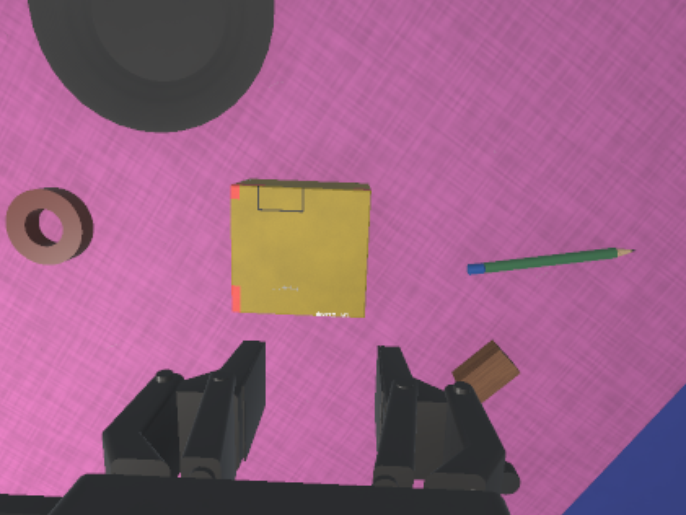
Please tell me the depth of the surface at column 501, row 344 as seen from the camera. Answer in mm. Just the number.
446
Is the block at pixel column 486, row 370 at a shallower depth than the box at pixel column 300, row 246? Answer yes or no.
no
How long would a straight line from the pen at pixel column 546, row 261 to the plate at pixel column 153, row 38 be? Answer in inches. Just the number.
14.5
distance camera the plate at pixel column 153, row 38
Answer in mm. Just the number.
391
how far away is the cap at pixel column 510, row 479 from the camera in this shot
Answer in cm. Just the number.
45.7
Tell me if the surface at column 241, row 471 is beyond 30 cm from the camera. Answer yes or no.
yes
